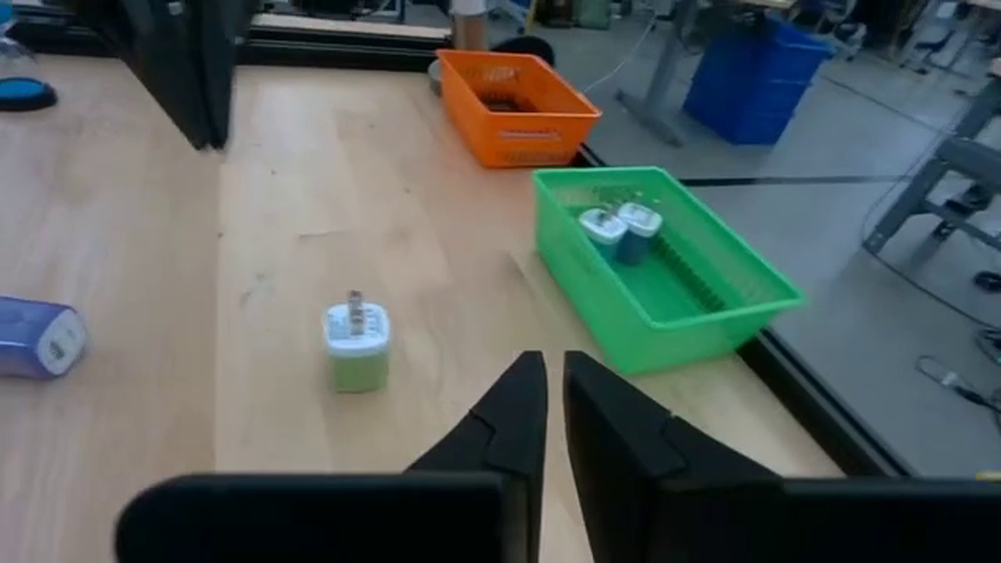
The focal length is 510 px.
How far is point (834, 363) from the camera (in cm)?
162.0
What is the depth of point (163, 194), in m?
0.35
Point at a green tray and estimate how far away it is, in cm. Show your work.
Location: (665, 266)
Edge pixels: (603, 168), (719, 354)
Apparent span = sqrt((719 - 603)^2 + (354 - 168)^2) = 219 px
Real span: about 15.0 cm
Distance = focal length * real span / apparent span = 510 * 15.0 / 219 = 34.9 cm
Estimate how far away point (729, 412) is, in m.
0.29
